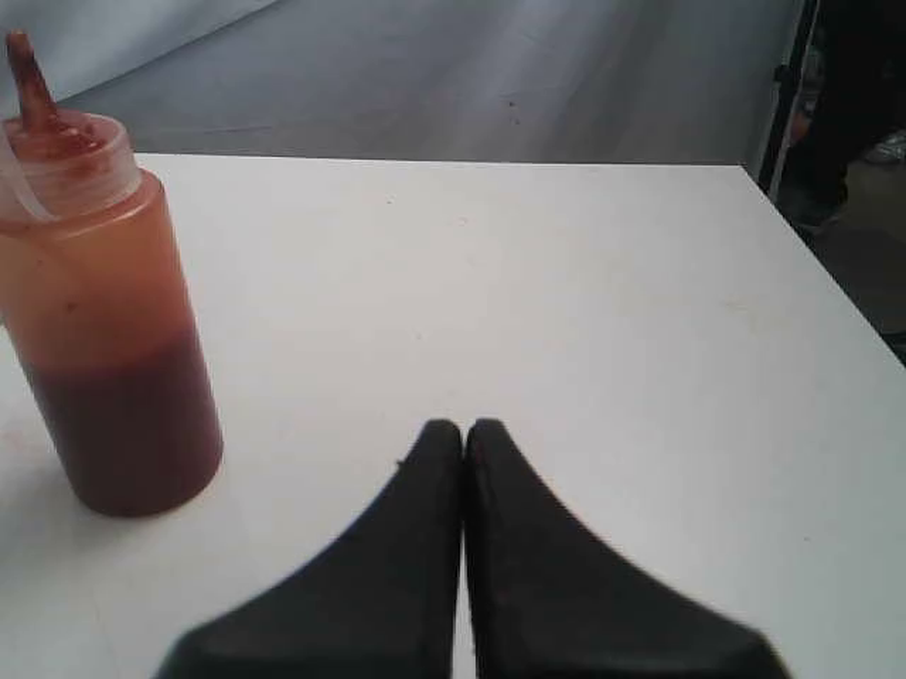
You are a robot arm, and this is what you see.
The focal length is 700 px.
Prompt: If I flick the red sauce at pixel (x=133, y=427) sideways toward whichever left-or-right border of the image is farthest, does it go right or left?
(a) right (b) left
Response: a

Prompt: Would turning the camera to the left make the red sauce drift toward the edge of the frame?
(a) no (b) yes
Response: a

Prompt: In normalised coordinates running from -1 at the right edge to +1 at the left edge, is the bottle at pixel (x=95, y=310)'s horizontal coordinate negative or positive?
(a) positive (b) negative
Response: a

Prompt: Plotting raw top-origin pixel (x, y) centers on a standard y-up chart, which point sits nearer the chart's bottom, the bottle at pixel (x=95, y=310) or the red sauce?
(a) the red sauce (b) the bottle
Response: b

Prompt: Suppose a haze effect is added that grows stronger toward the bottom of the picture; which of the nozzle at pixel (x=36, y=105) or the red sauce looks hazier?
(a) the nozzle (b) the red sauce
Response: b

